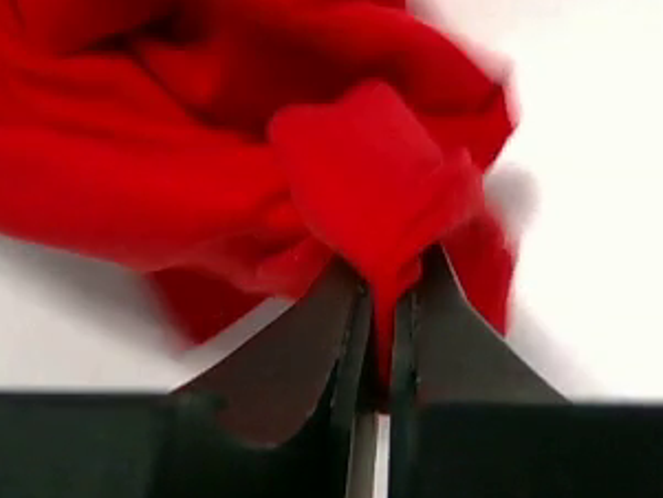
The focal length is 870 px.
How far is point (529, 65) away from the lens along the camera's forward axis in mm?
328

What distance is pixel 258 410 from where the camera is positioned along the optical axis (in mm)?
76

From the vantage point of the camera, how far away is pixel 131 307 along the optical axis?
14.22 inches

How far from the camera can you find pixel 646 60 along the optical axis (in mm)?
315

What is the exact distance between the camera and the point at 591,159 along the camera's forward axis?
12.44 inches

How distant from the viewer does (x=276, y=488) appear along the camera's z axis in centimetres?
5.0

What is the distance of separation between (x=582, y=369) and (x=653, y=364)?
0.025 m

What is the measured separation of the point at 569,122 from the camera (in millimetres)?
321

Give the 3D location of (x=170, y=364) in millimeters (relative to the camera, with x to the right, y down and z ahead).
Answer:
(-62, 44, 353)

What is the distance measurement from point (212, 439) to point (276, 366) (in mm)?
45

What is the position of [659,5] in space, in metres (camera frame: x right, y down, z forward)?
(0.128, -0.094, 0.317)

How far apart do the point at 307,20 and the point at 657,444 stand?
0.607 ft

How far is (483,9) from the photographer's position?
33.7 cm

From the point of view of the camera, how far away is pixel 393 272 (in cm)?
11.9

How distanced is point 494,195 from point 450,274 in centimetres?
21.2

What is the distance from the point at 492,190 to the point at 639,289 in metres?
0.066

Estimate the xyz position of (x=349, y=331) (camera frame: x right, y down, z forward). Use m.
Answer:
(0.002, 0.009, 0.099)
